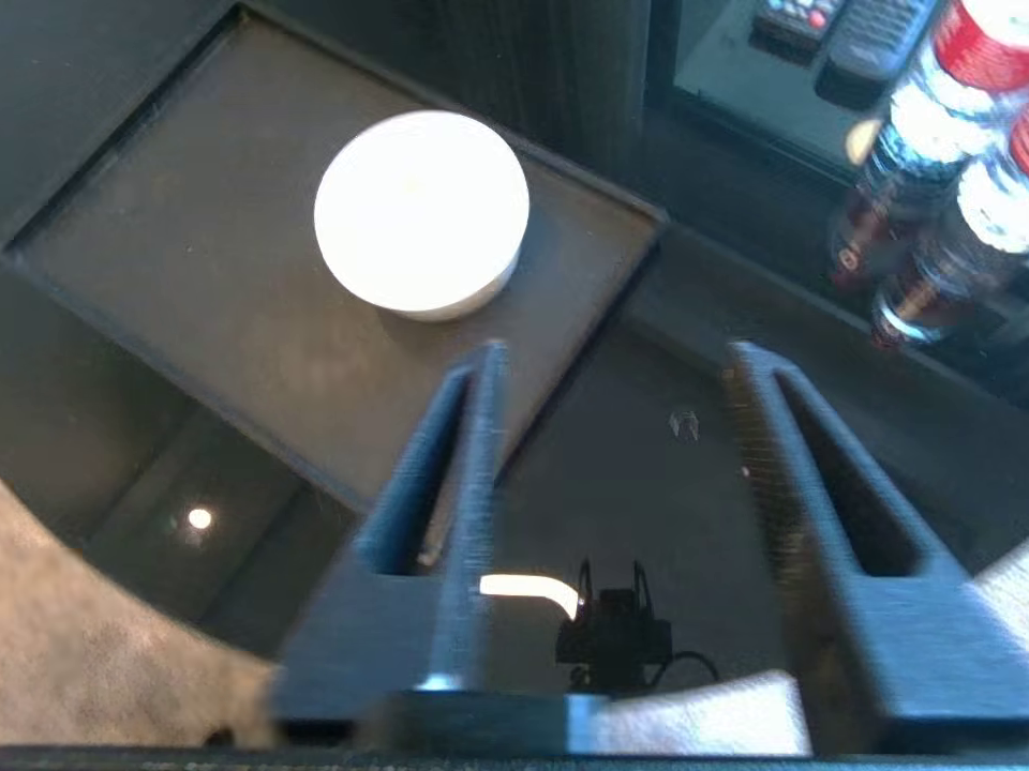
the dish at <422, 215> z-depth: 433 millimetres
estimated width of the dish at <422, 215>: 124 millimetres
